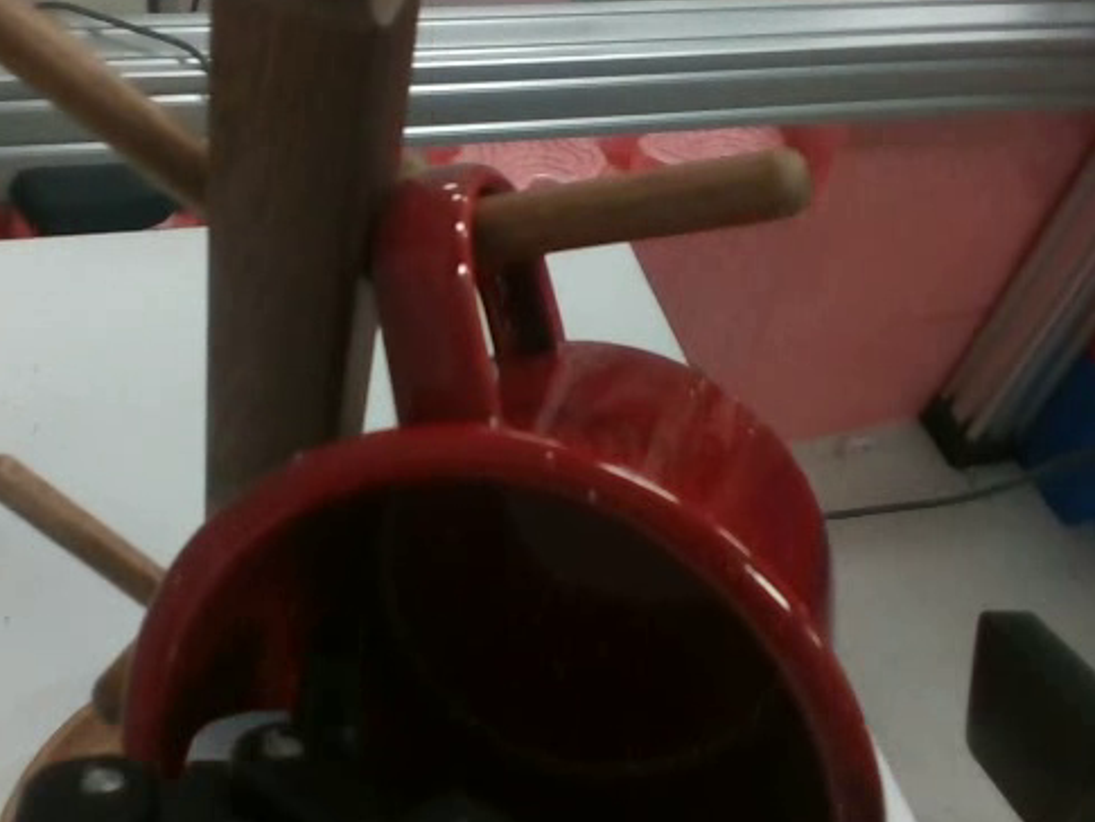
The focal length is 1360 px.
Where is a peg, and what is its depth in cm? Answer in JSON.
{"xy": [646, 202], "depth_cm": 17.8}
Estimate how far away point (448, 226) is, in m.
0.184
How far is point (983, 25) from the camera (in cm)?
91.6
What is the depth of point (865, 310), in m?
1.216
